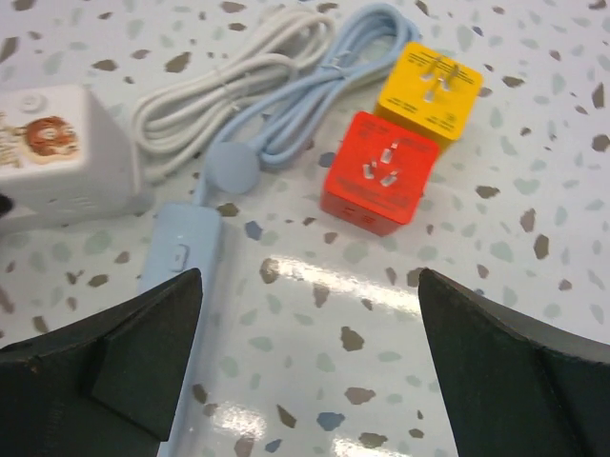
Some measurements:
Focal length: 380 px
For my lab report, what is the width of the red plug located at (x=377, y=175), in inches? 2.3in
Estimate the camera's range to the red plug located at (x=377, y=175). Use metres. 0.237m
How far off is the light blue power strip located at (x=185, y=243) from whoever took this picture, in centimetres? 25.2cm
